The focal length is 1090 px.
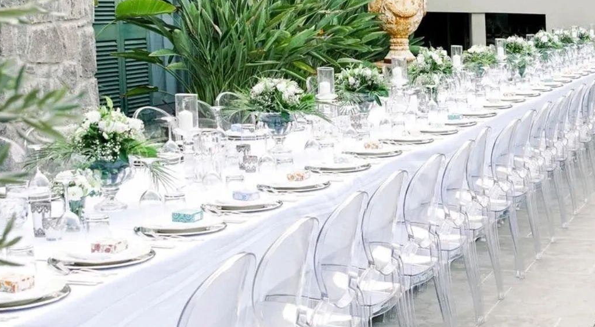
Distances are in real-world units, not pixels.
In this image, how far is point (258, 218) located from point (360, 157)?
4.91ft

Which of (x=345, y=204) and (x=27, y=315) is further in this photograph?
(x=345, y=204)

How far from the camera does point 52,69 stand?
724 centimetres

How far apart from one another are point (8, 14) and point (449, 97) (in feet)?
20.6

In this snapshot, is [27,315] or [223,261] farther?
[223,261]

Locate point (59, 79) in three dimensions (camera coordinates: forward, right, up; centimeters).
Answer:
(722, -157, 55)

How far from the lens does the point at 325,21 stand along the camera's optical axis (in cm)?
1032

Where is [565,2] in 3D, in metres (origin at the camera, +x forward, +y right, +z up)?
(15.98, 3.96, 2.38)

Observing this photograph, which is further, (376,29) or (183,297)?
(376,29)

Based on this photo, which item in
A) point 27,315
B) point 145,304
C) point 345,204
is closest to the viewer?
point 27,315

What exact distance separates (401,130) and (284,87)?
42.7 inches

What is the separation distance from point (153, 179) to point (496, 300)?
2.38 meters

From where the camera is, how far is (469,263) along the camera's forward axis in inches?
205

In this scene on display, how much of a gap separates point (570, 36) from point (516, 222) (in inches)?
217

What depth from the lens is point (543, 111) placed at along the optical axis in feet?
23.2

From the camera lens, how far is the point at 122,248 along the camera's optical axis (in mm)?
3182

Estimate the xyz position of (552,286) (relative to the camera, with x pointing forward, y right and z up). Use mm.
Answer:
(5884, 1383, -666)

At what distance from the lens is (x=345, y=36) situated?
35.5 ft

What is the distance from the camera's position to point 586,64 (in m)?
10.8

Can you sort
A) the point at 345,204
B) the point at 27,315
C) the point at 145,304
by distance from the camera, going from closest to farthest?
the point at 27,315
the point at 145,304
the point at 345,204

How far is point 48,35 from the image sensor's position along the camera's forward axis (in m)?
7.19

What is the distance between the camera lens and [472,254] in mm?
5292

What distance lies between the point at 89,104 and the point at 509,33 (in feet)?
33.9
